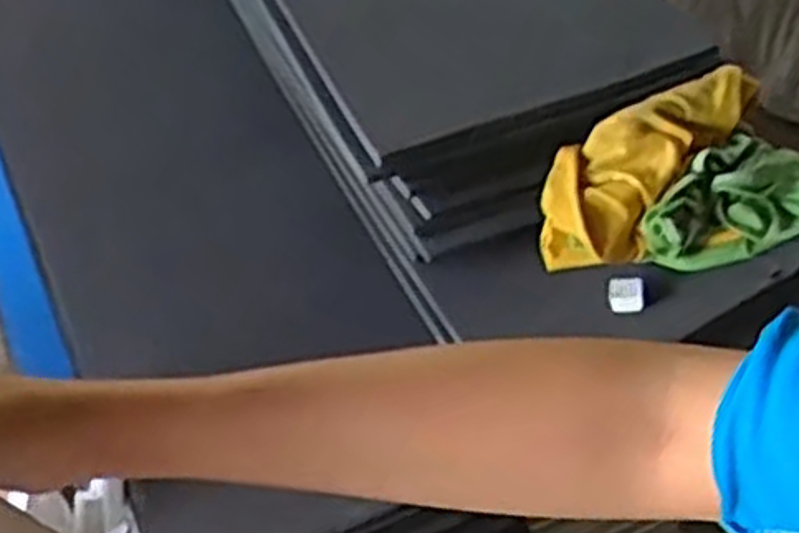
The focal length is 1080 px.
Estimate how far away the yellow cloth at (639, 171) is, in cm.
85.9
